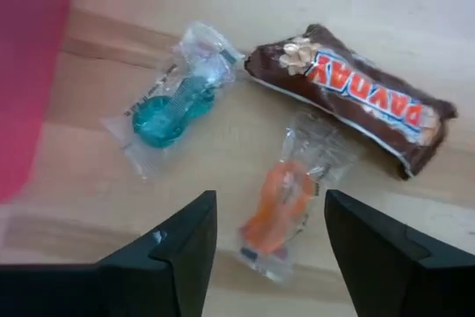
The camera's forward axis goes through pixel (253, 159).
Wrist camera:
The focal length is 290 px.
Input: What is the vector from the point where the gripper's fingertips close together to the brown bar? Camera axes: x right, y down, z forward. Unit: inches.
Output: (1.3, -1.8, 0.6)
